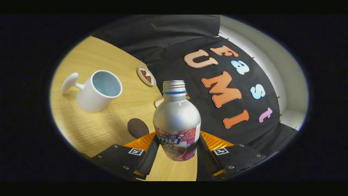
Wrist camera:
The width across the bottle seen at (177,119) works out to 62 millimeters.
The depth of the coaster seen at (138,128) is 270 millimeters.
The segment joining the bottle seen at (177,119) and the coaster seen at (138,128) has a length of 231 millimeters.
